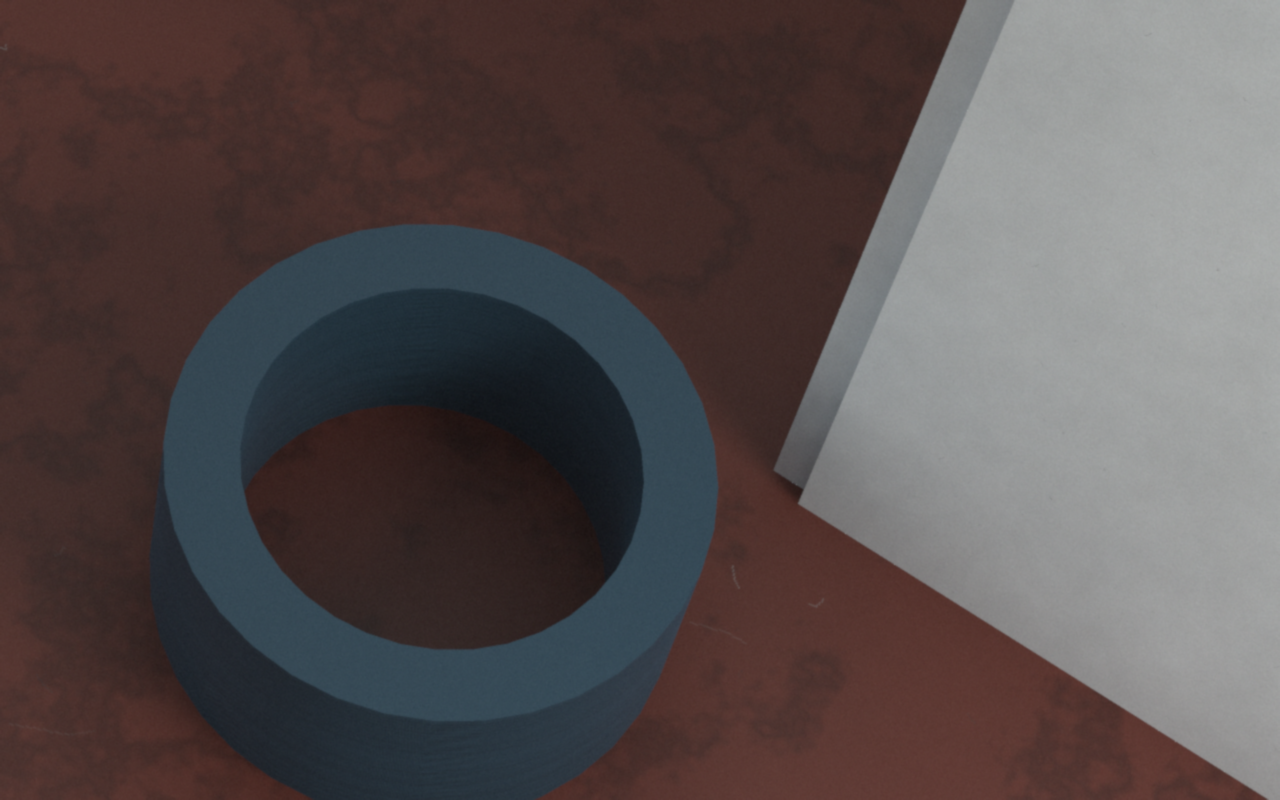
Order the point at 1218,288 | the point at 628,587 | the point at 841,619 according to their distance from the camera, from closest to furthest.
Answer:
the point at 1218,288 → the point at 628,587 → the point at 841,619

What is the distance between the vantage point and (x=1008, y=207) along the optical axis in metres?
0.712

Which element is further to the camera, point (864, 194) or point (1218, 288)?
point (864, 194)

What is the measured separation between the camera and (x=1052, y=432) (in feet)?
2.486

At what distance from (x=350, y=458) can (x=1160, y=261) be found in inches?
7.53

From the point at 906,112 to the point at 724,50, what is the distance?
41mm

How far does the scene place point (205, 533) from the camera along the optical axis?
75.1 centimetres

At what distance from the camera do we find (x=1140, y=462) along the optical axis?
29.49 inches

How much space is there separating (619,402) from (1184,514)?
0.110m

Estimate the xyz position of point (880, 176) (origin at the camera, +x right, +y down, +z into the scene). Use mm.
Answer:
(51, -47, 869)

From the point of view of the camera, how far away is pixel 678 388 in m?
0.781

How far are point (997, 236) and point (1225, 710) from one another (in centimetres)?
12.9

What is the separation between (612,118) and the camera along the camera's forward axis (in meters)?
0.865

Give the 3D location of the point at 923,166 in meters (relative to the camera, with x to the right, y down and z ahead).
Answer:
(0.050, -0.041, 0.723)

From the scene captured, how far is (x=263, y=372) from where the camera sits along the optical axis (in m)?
0.769

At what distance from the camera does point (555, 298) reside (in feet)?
2.580

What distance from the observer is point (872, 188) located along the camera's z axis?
86.7 centimetres

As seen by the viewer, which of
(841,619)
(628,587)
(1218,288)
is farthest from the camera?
(841,619)

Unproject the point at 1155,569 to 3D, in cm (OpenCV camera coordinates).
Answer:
(9.7, 3.2, 77.3)

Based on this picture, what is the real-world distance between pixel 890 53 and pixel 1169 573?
0.162 meters

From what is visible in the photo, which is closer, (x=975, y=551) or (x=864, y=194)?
(x=975, y=551)

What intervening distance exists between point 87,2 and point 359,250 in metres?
0.110
